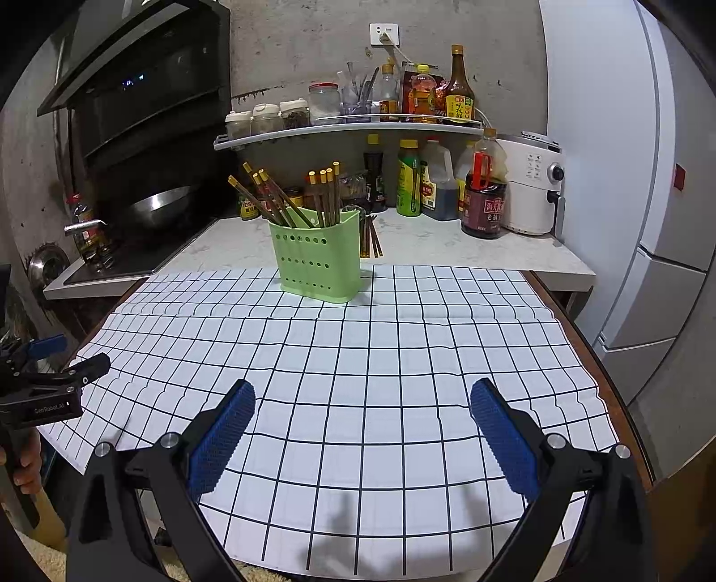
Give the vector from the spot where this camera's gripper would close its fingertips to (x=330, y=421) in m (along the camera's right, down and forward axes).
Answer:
(-0.034, 0.087, 0.145)

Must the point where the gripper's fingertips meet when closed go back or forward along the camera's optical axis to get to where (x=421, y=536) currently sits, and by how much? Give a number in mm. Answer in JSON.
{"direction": "forward", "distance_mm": 41}

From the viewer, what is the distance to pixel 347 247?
0.411 m

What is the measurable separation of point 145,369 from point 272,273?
0.314 metres

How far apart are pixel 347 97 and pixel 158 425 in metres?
0.850

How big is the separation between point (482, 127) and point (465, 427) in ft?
2.472

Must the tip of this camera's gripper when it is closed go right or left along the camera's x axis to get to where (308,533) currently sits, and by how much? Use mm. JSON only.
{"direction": "left", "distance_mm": 47}

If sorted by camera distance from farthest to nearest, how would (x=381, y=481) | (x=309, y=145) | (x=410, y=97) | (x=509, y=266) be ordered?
(x=309, y=145)
(x=410, y=97)
(x=509, y=266)
(x=381, y=481)

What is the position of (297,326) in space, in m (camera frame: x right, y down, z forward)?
(-0.096, 0.031, 0.405)

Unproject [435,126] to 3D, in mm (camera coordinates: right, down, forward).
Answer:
(198, -486, 610)

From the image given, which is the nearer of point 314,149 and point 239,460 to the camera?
point 239,460

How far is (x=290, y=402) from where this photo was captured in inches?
11.63

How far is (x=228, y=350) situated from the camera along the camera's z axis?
0.365 meters

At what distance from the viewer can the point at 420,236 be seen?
0.680 metres

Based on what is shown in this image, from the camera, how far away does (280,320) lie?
41.7 cm

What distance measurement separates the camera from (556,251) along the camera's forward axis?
62.0cm

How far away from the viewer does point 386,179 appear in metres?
0.815

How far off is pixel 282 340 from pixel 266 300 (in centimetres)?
11.2

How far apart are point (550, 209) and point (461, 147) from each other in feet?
1.075

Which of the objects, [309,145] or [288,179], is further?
[288,179]

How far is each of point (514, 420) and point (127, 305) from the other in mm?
703

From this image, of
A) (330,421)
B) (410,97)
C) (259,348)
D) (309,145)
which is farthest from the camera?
(309,145)

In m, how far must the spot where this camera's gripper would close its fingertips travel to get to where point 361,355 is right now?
0.227

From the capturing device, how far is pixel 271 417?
277mm

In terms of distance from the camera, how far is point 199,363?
0.341 meters

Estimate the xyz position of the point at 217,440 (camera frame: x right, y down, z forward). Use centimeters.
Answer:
(-4.8, 4.4, 7.4)

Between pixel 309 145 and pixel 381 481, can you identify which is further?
pixel 309 145
